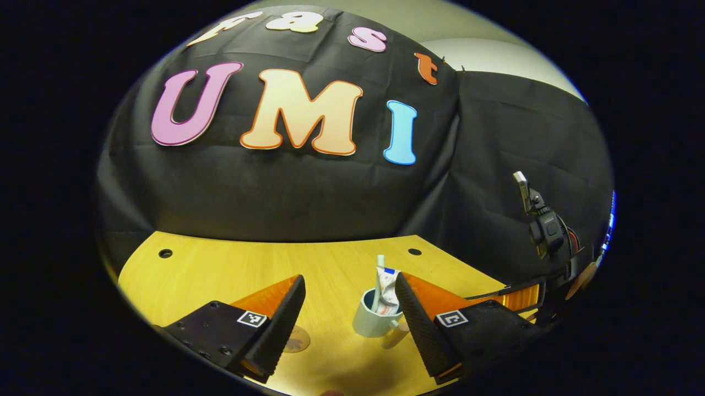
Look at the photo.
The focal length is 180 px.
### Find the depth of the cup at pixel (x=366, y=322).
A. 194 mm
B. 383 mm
A

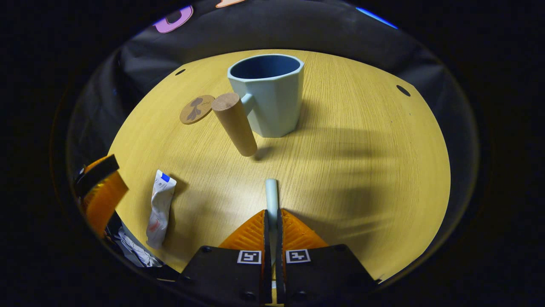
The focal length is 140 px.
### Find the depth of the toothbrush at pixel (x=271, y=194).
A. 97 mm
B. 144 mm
B

